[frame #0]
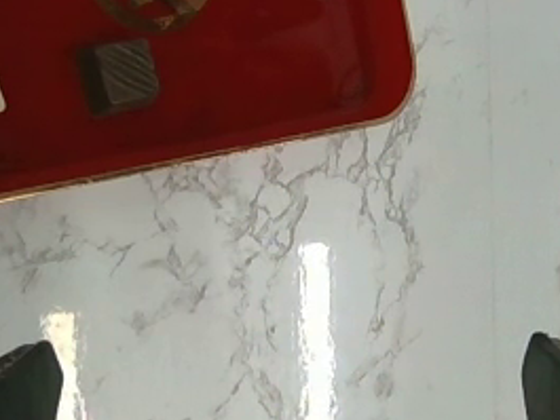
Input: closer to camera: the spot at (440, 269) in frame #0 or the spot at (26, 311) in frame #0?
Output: the spot at (26, 311) in frame #0
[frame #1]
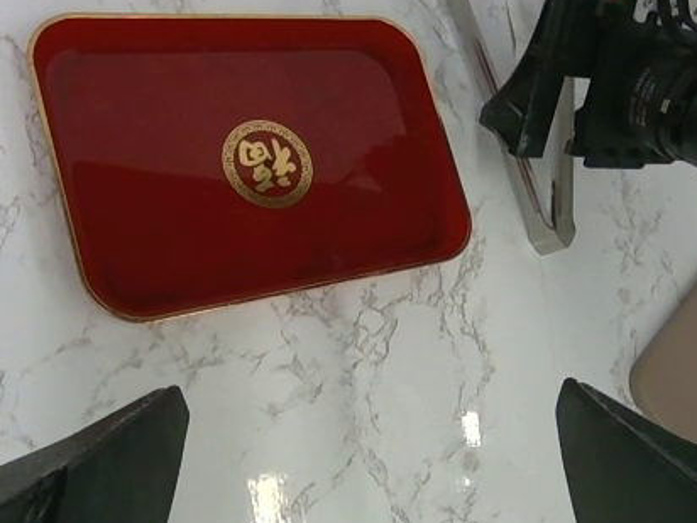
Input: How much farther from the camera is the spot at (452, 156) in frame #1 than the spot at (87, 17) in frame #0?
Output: 10.8 centimeters
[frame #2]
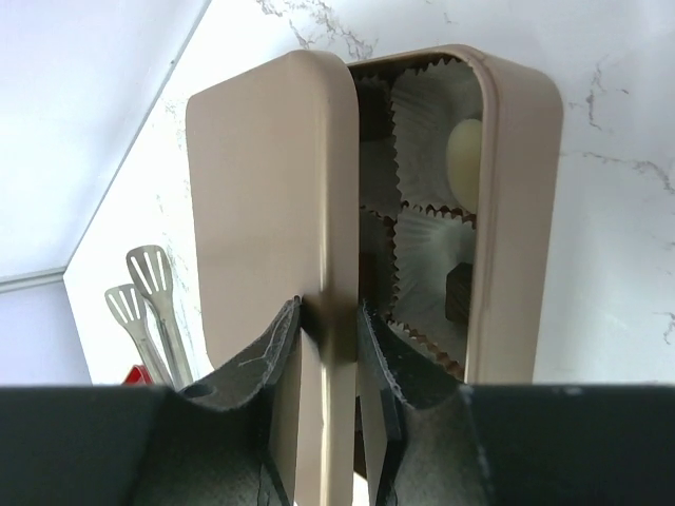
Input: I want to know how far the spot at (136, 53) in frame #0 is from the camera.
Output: 32.4 centimeters
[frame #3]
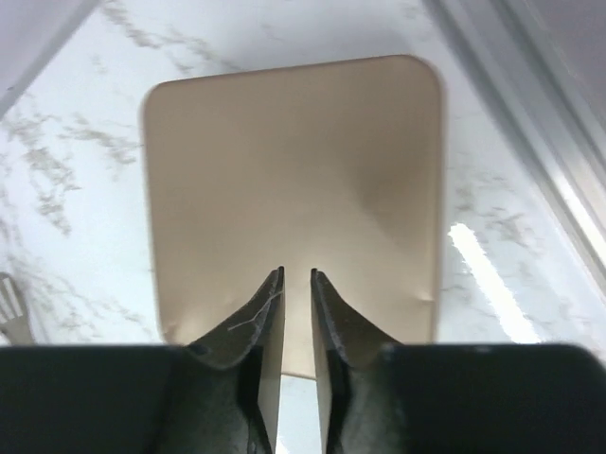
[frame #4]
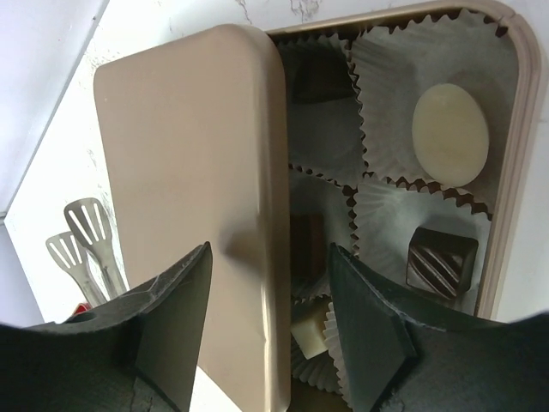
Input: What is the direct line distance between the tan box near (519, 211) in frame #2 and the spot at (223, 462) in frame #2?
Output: 13.0 centimeters
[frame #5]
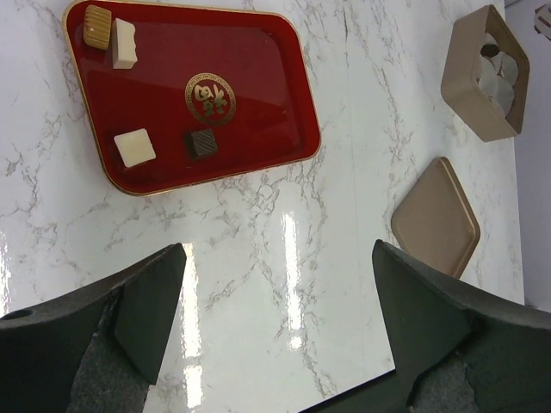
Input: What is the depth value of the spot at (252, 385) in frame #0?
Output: 36.4 centimeters
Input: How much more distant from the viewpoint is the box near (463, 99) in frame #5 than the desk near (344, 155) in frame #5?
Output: 12.6 centimeters
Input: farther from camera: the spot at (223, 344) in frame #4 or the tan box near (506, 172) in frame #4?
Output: the spot at (223, 344) in frame #4
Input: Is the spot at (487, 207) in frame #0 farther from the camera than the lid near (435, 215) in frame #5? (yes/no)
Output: no
